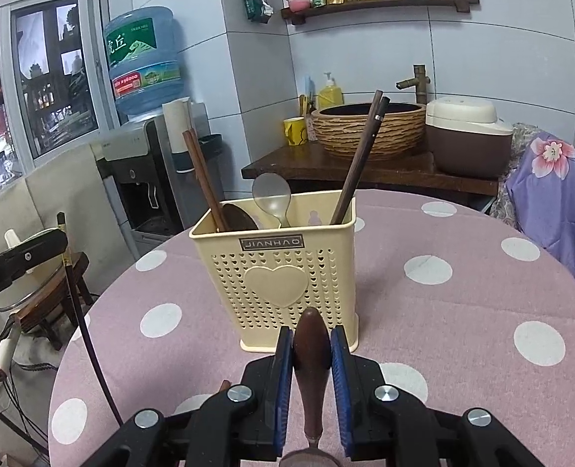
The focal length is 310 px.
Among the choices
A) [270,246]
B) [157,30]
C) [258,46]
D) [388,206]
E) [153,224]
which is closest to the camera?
[270,246]

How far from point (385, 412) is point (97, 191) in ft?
4.02

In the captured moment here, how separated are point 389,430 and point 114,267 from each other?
4.169 ft

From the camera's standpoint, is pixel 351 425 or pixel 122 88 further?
pixel 122 88

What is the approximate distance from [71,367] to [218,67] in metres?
0.96

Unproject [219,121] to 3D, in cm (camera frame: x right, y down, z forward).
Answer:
(-24.7, -40.1, 102.7)

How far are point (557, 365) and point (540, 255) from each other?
216mm

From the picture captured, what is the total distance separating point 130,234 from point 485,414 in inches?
51.33

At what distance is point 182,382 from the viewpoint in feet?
0.97

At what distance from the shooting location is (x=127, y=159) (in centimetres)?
93.1

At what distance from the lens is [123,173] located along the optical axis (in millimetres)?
986

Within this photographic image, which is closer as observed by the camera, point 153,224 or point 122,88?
point 122,88

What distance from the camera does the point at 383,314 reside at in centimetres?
33.3

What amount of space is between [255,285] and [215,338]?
130 millimetres

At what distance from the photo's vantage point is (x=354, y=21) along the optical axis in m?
0.96

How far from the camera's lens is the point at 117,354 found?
1.134ft

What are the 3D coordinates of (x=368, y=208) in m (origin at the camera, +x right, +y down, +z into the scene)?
(0.157, -0.050, 0.578)

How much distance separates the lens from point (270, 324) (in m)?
0.30

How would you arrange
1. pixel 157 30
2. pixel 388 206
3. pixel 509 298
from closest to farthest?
pixel 509 298 < pixel 388 206 < pixel 157 30

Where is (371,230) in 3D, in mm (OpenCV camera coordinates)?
(142, -7, 506)

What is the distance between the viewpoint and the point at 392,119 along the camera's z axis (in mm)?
743

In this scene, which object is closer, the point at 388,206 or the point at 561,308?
the point at 561,308

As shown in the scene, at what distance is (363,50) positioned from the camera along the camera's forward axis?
1012 mm
